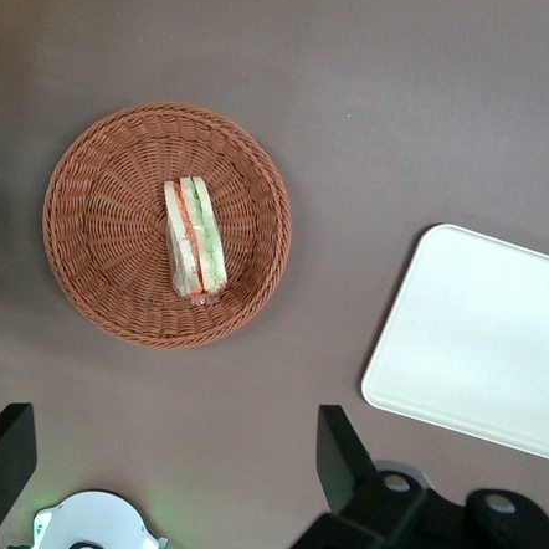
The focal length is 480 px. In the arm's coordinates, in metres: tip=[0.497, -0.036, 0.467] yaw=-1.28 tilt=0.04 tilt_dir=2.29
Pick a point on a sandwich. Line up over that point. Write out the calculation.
Sandwich: pixel (194, 237)
Going straight down, the gripper lands at: (215, 243)
Error right in the image: about -0.023 m
Error up in the image: about 0.007 m
Image right, in the arm's axes = (cos(yaw), sin(yaw)) = (cos(-1.28), sin(-1.28)) = (0.287, -0.958)
Image up, in the arm's axes = (-sin(yaw), cos(yaw)) = (0.958, 0.287)
Move = error right * image right + error up * image up = -0.023 * (0.287, -0.958) + 0.007 * (0.958, 0.287) = (0.000, 0.024) m
New position = tip + move = (0.497, -0.036) + (0.000, 0.024) = (0.497, -0.012) m
Length of the move = sqrt(0.000^2 + 0.024^2) = 0.024 m
Lined up before the move (within 0.02 m)? 0.024 >= 0.02, so no
